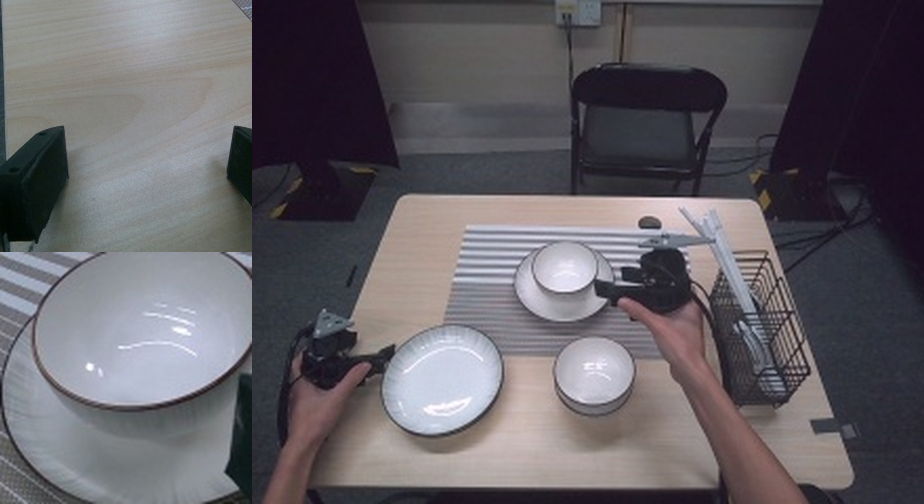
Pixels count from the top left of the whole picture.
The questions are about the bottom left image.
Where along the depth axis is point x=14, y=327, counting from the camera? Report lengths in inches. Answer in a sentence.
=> Point x=14, y=327 is at a depth of 14.1 inches.
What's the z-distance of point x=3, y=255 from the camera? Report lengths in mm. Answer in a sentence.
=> The estimated depth of point x=3, y=255 from the camera is 419 millimeters.
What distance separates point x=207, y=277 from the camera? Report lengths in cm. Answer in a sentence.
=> From the lens, point x=207, y=277 is about 26.3 centimeters away.
